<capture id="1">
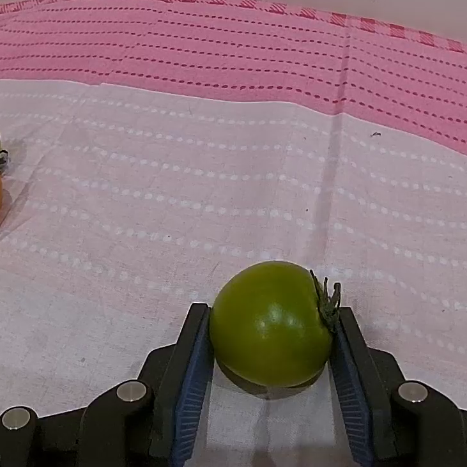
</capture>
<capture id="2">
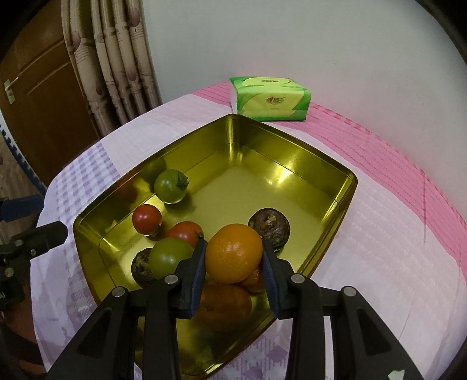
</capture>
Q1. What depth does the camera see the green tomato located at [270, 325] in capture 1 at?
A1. About 93 mm.

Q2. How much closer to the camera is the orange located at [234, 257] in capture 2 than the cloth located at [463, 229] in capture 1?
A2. 67 mm.

